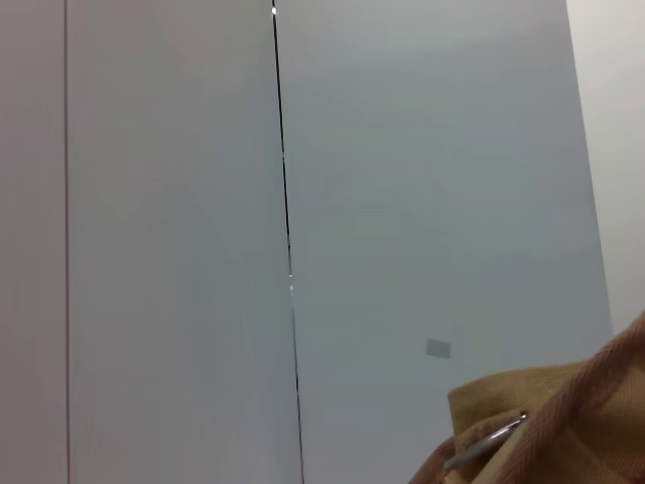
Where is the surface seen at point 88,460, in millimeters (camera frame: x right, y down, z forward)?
(-181, 171, 492)

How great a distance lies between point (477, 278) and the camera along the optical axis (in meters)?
0.80

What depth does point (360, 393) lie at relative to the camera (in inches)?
32.85

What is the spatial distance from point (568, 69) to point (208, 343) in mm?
568

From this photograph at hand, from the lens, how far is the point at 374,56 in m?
0.88

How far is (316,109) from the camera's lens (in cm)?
90.1

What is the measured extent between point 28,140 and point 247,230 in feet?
1.12

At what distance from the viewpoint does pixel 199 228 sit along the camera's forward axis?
68.0 cm

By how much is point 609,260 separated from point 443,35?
37.0cm

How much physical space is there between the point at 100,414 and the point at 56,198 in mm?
181

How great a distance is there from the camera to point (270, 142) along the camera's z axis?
0.88m

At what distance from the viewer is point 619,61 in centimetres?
78.7

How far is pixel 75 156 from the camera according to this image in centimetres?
52.0

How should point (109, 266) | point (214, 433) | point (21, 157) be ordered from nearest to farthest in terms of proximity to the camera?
point (21, 157) → point (109, 266) → point (214, 433)

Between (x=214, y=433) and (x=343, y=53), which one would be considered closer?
(x=214, y=433)

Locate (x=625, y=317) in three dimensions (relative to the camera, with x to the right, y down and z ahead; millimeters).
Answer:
(372, 87, 746)

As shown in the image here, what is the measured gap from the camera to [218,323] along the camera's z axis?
69.4 cm

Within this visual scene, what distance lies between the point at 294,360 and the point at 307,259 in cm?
14.4

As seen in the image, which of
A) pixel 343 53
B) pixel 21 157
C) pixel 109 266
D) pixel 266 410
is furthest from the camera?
pixel 343 53

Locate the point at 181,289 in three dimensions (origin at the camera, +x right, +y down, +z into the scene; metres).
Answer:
(-0.138, 0.047, 0.635)

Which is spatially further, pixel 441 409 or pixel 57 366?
pixel 441 409

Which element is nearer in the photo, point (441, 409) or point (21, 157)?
point (21, 157)

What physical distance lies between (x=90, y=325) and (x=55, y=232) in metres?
0.08
